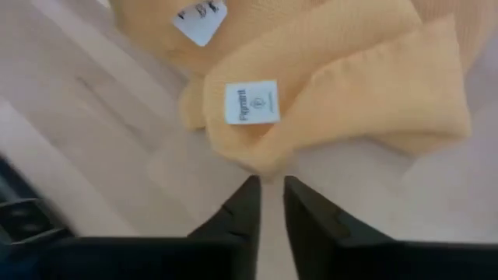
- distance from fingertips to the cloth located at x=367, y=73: 10.6 cm
